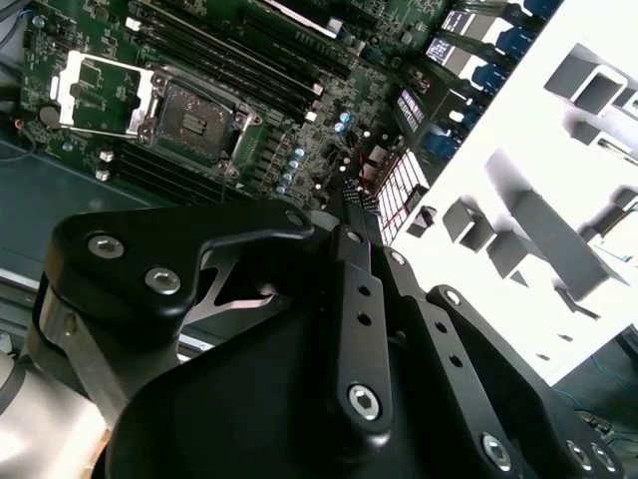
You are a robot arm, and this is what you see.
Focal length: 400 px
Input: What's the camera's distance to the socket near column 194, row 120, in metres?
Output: 0.340
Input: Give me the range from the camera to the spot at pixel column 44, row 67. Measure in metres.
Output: 0.324
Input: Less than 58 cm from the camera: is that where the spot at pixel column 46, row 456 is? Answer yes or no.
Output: Yes
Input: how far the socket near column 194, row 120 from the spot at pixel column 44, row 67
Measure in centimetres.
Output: 12.8
